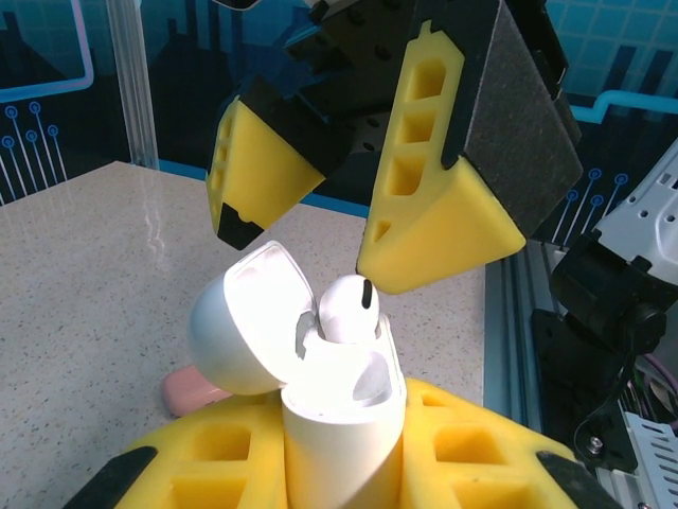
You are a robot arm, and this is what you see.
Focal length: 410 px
> For my lab report, what is the width of the white earbud? Give it in centimetres.
1.4 cm
> Order the open white plastic case and the white earbud by distance to the camera: which is closest?
A: the white earbud
B: the open white plastic case
B
> Taking depth into account, what's the distance between the white earbud located at (348,310) and the open white plastic case located at (337,424)?
A: 3.7 cm
B: 2.0 cm
C: 1.0 cm
D: 7.1 cm
A
